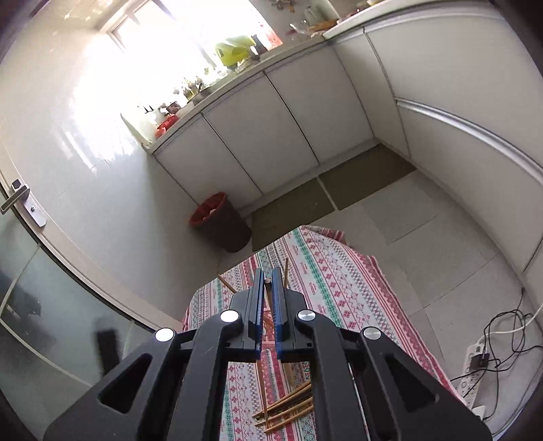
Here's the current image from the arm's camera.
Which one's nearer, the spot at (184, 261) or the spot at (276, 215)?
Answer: spot at (184, 261)
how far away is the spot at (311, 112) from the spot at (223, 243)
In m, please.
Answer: 0.881
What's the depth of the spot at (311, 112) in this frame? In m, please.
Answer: 0.995
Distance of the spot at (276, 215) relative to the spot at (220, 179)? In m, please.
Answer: 0.401
